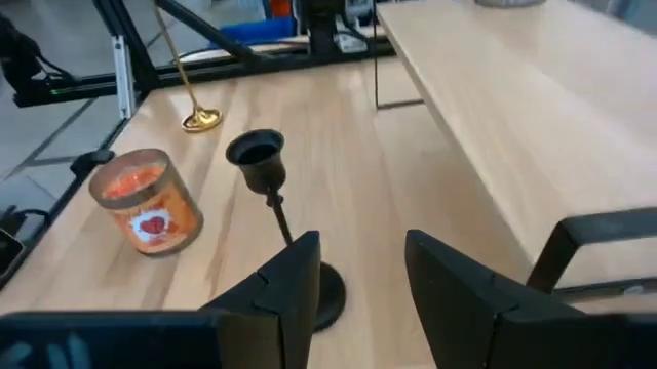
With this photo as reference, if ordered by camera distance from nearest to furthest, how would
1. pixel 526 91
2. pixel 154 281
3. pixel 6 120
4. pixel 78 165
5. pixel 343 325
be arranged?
pixel 526 91 < pixel 343 325 < pixel 154 281 < pixel 78 165 < pixel 6 120

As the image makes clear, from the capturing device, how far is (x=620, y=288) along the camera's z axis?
129 millimetres

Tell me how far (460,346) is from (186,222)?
333 mm

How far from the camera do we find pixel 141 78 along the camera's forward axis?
657 millimetres

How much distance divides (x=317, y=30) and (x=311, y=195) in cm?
38.4

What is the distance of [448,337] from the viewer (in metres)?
0.08

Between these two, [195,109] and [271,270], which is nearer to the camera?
[271,270]

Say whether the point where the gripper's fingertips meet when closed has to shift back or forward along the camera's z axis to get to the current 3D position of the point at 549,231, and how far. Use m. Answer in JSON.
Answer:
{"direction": "forward", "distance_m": 0.040}

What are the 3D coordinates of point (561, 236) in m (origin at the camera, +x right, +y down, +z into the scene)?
(0.078, 0.017, 0.112)

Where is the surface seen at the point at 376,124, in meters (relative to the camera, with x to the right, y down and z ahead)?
(0.065, -0.092, 0.488)

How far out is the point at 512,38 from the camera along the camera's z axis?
305 mm

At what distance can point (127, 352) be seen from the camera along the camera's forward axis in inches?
1.41

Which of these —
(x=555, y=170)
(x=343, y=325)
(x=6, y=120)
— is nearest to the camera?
(x=555, y=170)

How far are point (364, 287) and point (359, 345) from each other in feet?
0.17

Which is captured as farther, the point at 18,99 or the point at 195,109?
the point at 18,99

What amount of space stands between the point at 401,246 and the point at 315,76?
1.359ft

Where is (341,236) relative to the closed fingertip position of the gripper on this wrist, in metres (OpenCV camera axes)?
(0.000, 0.033, 0.239)

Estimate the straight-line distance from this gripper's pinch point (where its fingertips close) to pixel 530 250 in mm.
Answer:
81

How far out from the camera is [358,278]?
12.21 inches

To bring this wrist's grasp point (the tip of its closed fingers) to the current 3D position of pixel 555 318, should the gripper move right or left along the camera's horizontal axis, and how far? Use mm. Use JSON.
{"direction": "right", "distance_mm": 20}

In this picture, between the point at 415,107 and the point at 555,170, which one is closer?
the point at 555,170

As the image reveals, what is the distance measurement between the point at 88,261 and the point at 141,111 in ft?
1.14

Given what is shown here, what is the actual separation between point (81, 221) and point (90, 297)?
128mm

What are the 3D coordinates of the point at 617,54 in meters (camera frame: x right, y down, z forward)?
(0.224, -0.104, 0.258)

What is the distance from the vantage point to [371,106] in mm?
528

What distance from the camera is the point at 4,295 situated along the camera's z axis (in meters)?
0.34

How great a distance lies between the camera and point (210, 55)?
0.72m
